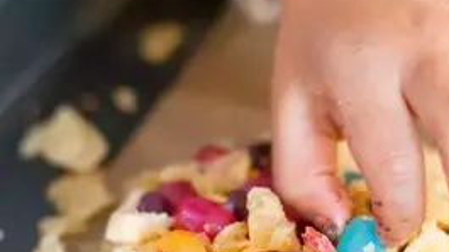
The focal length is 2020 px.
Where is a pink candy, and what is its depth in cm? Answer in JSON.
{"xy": [204, 217], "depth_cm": 52.9}
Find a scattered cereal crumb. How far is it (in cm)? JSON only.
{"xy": [66, 142], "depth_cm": 60.5}
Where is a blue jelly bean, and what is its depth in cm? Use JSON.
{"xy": [361, 247], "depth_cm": 51.0}
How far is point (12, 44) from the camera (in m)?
0.62
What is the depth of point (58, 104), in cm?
62.3
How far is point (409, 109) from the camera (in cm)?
49.8
